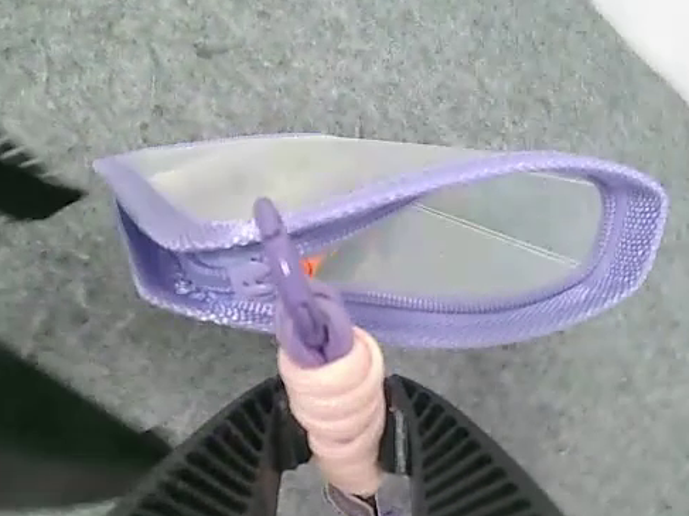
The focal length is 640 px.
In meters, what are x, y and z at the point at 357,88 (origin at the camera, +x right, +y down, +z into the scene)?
(0.008, -0.096, 0.368)

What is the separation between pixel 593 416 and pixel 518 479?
1.006 feet

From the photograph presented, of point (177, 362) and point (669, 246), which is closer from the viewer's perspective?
point (177, 362)

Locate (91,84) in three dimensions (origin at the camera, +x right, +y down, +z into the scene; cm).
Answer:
(-11.9, -8.2, 31.7)

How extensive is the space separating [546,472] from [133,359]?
22.8cm

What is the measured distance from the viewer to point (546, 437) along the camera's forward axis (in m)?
0.354

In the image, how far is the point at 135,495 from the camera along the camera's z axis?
9.1cm

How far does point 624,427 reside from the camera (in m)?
0.375

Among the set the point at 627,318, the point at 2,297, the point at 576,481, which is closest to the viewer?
the point at 2,297

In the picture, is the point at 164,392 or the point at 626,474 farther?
the point at 626,474

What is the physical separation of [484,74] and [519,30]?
4.9cm

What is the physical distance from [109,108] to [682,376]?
37.3 centimetres

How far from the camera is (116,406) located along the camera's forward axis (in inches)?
11.22

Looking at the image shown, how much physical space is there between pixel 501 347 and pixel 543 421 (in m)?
0.050

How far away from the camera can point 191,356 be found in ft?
0.985

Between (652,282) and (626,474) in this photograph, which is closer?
(626,474)

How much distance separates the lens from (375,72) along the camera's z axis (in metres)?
0.375

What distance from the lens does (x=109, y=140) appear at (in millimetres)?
313

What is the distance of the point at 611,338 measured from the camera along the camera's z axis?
0.387m

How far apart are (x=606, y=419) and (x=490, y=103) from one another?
207 millimetres

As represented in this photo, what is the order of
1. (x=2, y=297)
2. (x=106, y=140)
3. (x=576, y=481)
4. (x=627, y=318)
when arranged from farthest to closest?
(x=627, y=318) > (x=576, y=481) > (x=106, y=140) > (x=2, y=297)

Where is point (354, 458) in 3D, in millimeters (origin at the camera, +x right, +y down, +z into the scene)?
(2, 38, 118)

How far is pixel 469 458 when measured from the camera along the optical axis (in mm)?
101
